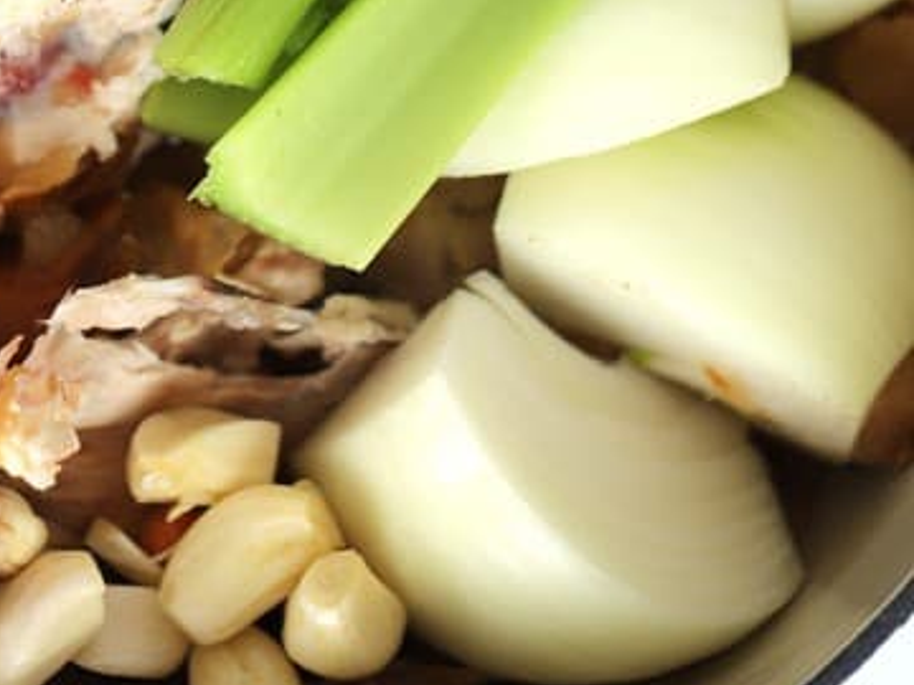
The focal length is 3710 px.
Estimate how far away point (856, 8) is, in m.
0.599
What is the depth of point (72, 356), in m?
0.585
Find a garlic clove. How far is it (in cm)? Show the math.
Location: (245, 556)
Opposite edges: (171, 617), (321, 495)
Size in the image = √((321 − 171)² + (617 − 495)²) = 193 px
True size ≈ 3.0 cm
Distance = focal length × true size / size in the image = 3710 × 3.0 / 193 = 57.7 cm
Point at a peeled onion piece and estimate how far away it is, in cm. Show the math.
Location: (549, 503)
Opposite edges: (341, 407), (778, 605)
Size in the image = √((778 − 341)² + (605 − 407)²) = 480 px
True size ≈ 7.5 cm
Distance = focal length × true size / size in the image = 3710 × 7.5 / 480 = 58.0 cm
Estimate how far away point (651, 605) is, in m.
0.578
